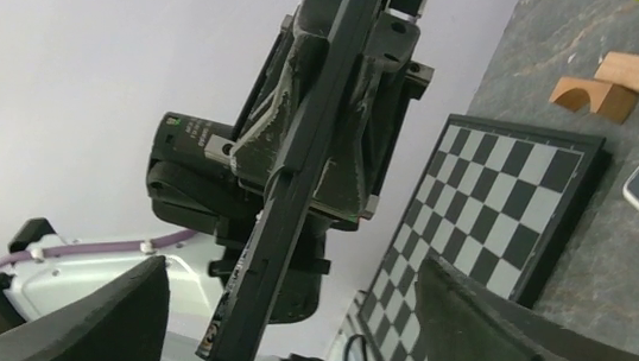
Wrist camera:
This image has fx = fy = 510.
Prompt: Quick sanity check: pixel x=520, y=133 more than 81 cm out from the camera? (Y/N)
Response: N.

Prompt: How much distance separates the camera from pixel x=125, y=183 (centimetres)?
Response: 74.1 cm.

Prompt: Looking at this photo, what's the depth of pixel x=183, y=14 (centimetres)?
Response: 71.4 cm.

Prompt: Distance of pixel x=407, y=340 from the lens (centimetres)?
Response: 56.1 cm.

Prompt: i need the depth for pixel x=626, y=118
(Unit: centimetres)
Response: 41.3 cm.

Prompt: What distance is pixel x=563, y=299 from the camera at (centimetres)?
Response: 39.8 cm.

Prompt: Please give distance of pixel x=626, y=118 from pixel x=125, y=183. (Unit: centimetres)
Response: 62.2 cm.

